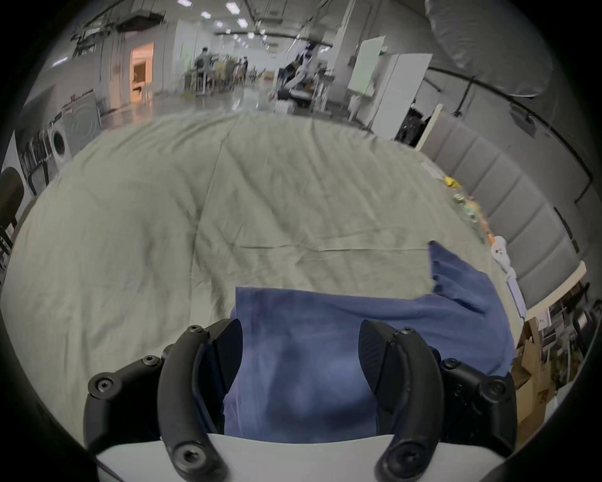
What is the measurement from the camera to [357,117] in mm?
3332

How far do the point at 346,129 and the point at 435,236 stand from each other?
2.122ft

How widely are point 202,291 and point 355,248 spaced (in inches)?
8.20

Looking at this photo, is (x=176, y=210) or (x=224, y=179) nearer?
(x=176, y=210)

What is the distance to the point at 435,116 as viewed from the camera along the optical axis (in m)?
0.721

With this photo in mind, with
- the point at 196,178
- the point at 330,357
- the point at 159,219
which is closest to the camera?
the point at 330,357

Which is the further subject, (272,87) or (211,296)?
(272,87)

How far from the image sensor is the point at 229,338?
0.234 feet

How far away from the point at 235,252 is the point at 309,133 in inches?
20.63

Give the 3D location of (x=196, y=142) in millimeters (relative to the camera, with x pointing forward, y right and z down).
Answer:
(361, -268, -253)

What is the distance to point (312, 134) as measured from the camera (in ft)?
1.798

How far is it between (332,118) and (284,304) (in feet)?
12.590

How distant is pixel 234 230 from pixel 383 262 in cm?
21.9

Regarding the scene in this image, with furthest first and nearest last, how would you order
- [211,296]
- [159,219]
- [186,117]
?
[186,117] > [159,219] > [211,296]

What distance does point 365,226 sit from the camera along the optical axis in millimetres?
293

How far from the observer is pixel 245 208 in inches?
9.94

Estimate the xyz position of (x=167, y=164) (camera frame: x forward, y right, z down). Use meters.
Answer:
(0.286, -0.282, -0.163)

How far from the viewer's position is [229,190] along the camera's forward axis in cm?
27.0

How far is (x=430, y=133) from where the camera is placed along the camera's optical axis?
0.792 meters

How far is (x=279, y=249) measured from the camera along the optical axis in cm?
22.3

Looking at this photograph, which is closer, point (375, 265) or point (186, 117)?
point (375, 265)

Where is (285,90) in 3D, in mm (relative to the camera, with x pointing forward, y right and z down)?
(2726, -316, -3033)

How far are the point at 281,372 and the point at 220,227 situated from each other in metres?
0.185
